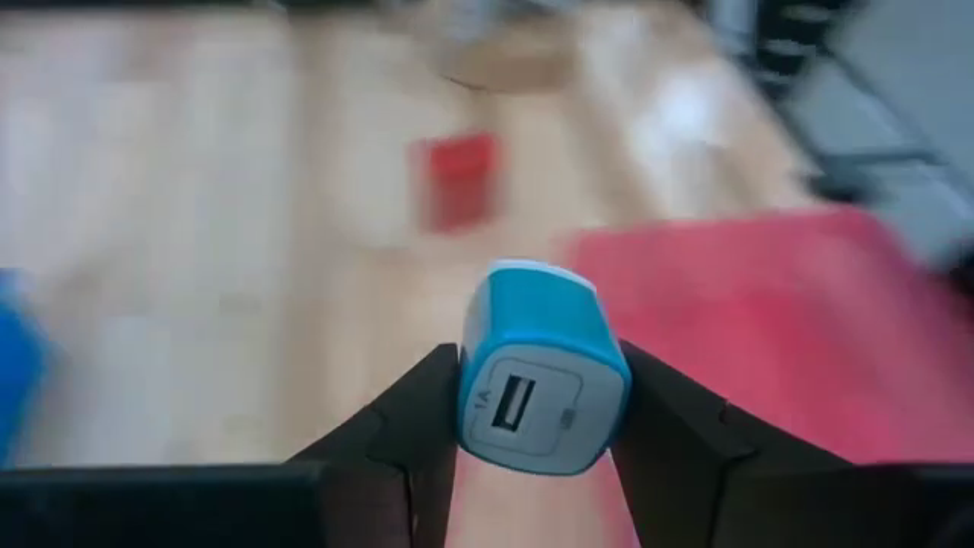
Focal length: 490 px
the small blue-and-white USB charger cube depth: 82 mm.
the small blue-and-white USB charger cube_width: 29 mm.
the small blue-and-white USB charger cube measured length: 41 mm.
